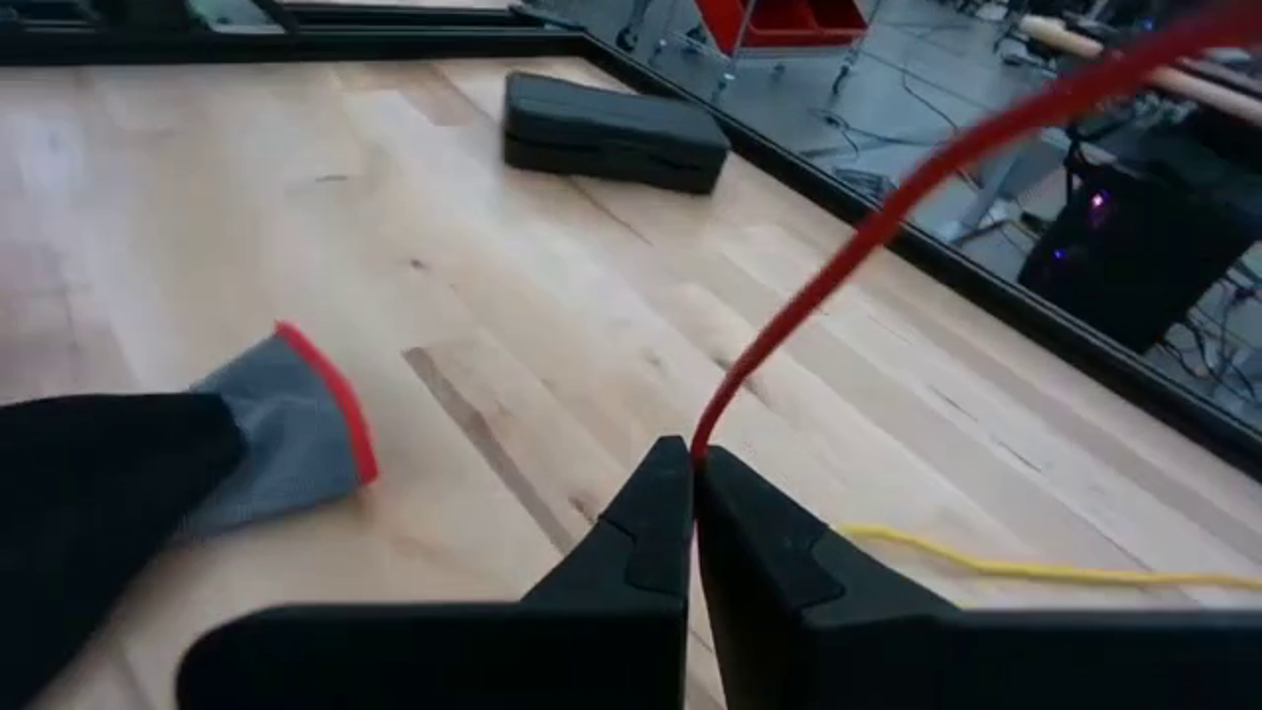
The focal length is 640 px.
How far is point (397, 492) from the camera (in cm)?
22.8
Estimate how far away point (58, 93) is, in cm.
36.9
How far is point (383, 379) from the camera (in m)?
0.266
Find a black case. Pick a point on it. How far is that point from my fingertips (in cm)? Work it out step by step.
Where the fingertips would meet: pixel (697, 467), depth ≈ 10.9 cm
Black case: pixel (580, 129), depth ≈ 42.6 cm
Ahead = object depth - fingertip depth = 42.6 - 10.9 = 31.7 cm
Right of the fingertips ≈ -4.7 cm
Down from the fingertips ≈ -17.2 cm
Distance = √(ahead² + right² + down²) = √(31.7² + (-4.7)² + (-17.2)²) = 36.4 cm
